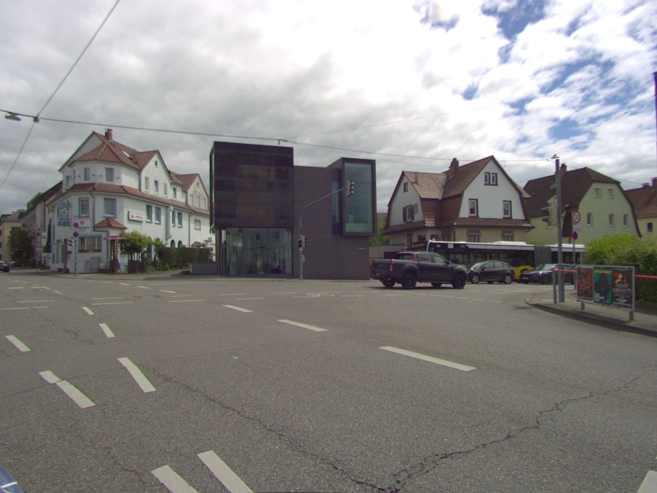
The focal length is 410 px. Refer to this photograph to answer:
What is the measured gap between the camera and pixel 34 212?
6537 cm

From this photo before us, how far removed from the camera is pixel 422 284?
802 inches

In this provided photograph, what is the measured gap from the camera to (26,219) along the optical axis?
233 feet

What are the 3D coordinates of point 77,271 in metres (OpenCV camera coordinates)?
(-22.81, 2.19, 35.82)

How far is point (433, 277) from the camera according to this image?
20649 millimetres

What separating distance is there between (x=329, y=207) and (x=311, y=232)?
2.53 m

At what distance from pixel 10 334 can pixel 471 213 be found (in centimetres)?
3877

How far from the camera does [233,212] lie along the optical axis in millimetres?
29894

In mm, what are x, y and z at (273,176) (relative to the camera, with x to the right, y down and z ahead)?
(-4253, -5243, 31163)

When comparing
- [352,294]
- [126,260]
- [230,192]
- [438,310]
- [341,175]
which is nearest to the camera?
[438,310]

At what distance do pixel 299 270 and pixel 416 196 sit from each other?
14.7m

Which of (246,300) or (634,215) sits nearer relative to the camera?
(246,300)

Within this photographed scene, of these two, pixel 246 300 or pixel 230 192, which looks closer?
pixel 246 300

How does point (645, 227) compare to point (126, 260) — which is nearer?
point (126, 260)

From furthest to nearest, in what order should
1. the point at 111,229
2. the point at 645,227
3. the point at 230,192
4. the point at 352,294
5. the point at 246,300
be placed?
the point at 645,227 → the point at 111,229 → the point at 230,192 → the point at 352,294 → the point at 246,300

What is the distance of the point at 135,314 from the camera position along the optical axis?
9.39 metres

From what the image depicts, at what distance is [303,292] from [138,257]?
2861 centimetres

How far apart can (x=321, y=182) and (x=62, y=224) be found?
79.2 feet

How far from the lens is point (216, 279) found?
31165 millimetres

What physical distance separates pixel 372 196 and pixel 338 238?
446 cm

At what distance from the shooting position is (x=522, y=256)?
3494 centimetres

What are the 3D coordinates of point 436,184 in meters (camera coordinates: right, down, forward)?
(10.74, -6.04, 41.79)

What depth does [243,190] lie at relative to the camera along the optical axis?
99.4ft
